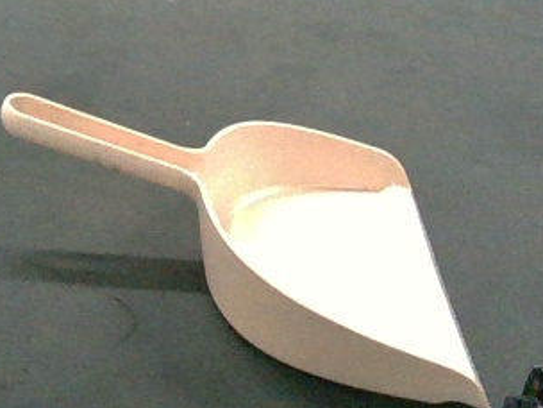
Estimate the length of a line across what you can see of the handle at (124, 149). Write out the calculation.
Real size ≈ 12.2 cm
Edges: (3, 109), (197, 174)
Apparent size = √((197 - 3)² + (174 - 109)²) = 205 px
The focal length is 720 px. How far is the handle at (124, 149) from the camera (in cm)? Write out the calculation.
Depth = focal length × real size / apparent size = 720 × 12.2 / 205 = 42.8 cm
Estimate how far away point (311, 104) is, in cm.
72.8
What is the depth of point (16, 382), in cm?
37.0
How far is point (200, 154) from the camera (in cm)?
45.1
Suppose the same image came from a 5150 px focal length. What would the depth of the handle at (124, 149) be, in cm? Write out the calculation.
Depth = focal length × real size / apparent size = 5150 × 12.2 / 205 = 306.5 cm
